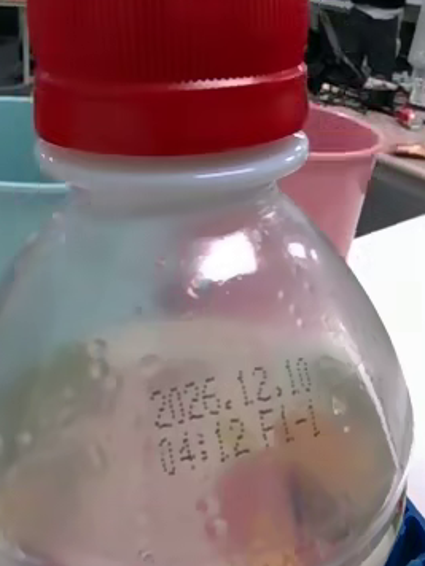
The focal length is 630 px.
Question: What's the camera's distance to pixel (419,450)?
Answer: Looks like 19 inches.

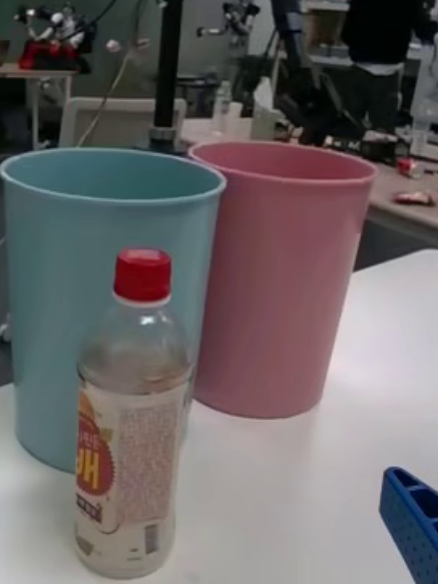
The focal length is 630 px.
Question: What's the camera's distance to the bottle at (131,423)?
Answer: Looks like 14 inches.

